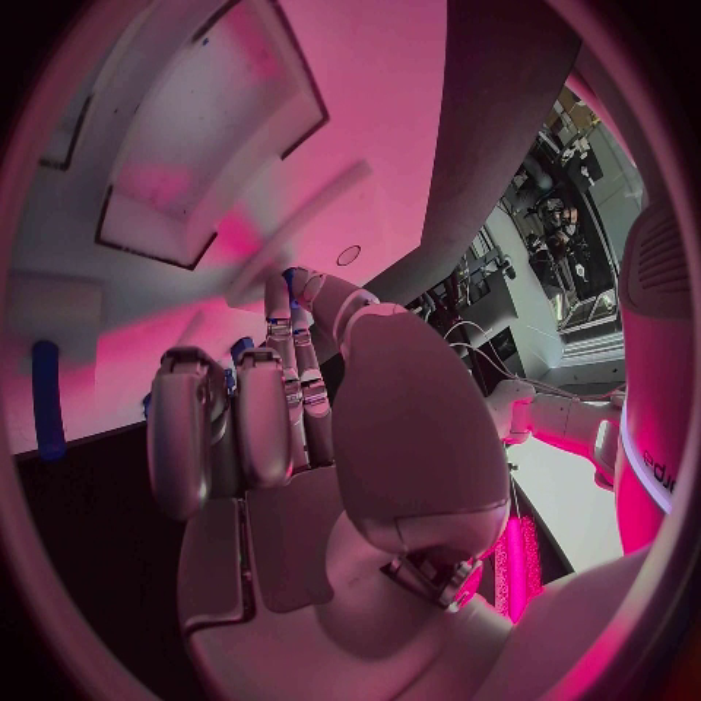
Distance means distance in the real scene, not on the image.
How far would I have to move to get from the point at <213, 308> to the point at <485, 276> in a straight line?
about 1718 mm
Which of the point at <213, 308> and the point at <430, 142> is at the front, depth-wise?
the point at <430, 142>
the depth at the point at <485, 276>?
about 1273 mm
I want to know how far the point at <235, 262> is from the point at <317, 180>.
about 59 mm
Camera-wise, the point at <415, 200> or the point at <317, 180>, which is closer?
the point at <317, 180>
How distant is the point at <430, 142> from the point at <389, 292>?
about 287 mm
